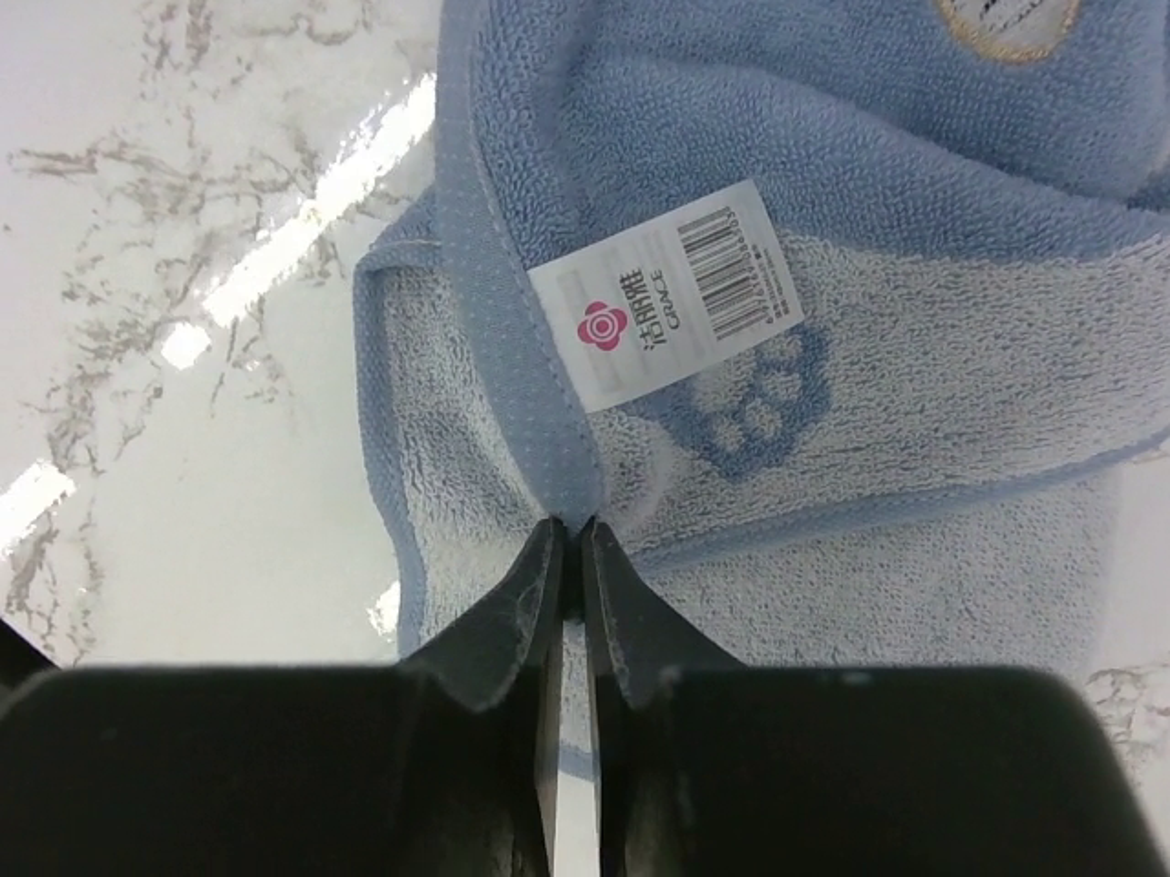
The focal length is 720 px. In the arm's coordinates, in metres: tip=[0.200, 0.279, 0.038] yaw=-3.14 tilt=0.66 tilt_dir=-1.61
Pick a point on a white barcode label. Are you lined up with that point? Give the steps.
White barcode label: at (668, 287)
Where the gripper would land if lowered vertically: (572, 539)
Error right in the picture ≈ 0.020 m
Error up in the picture ≈ 0.051 m
Picture right, in the arm's axes = (cos(yaw), sin(yaw)) = (cos(-3.14), sin(-3.14)) = (-1.000, -0.002)
Picture up, in the arm's axes = (-sin(yaw), cos(yaw)) = (0.002, -1.000)
Move = error right × picture right + error up × picture up = 0.020 × (-1.000, -0.002) + 0.051 × (0.002, -1.000) = (-0.020, -0.051) m
Target = tip + move = (0.200, 0.279) + (-0.020, -0.051) = (0.180, 0.228) m
Length of the move = √((-0.020)² + (-0.051)²) = 0.055 m
Lined up (within 0.02 m)? 0.055 ≥ 0.02, so no
